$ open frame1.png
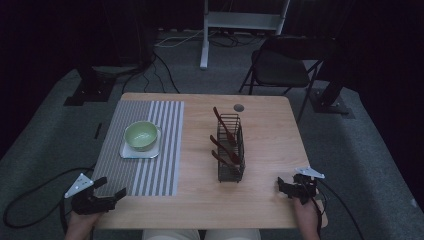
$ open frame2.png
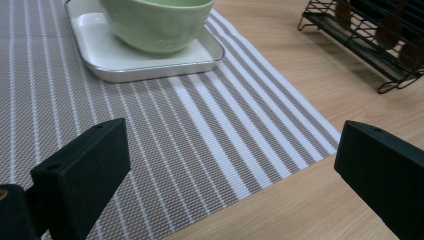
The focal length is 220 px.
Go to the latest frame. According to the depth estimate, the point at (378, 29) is thirty-five centimetres from the camera.
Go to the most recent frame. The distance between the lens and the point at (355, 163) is eight centimetres.
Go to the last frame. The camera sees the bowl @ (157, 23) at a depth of twenty centimetres.
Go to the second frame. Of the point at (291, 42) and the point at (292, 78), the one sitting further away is the point at (291, 42).
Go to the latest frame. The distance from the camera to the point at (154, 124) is eighteen centimetres.
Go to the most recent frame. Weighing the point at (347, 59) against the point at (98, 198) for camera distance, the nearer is the point at (98, 198).
